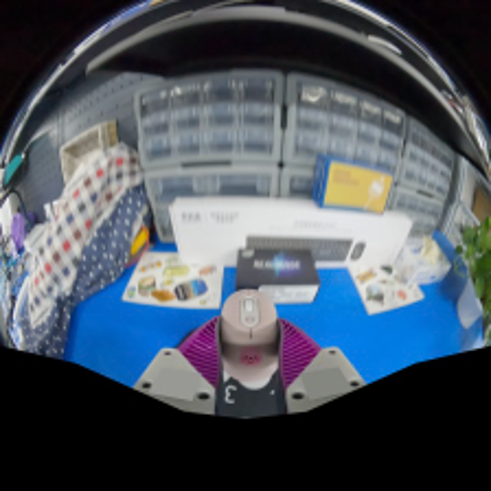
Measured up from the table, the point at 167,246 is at 0 mm.
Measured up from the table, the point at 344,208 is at 151 mm.
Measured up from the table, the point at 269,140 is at 248 mm.
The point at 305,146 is 243 mm above the table.
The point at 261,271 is 53 mm above the table.
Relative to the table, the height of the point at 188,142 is 248 mm.
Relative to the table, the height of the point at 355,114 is 332 mm.
